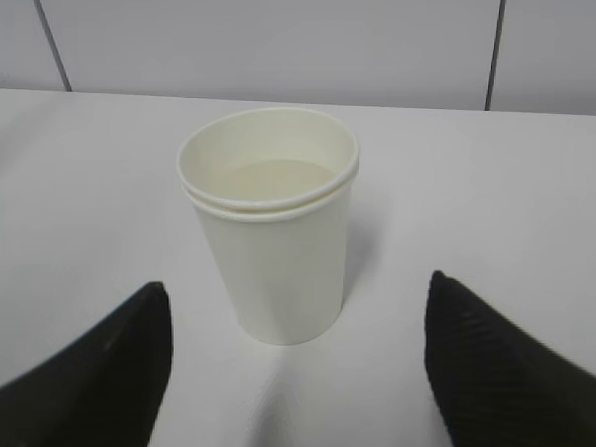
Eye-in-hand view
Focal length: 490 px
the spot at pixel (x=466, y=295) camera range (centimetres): 10
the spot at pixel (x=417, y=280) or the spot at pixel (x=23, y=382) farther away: spot at pixel (x=417, y=280)
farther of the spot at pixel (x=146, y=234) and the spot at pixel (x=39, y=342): spot at pixel (x=146, y=234)
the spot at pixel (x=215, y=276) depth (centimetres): 27
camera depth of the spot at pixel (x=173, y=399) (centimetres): 21
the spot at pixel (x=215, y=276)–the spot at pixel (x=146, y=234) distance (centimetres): 6
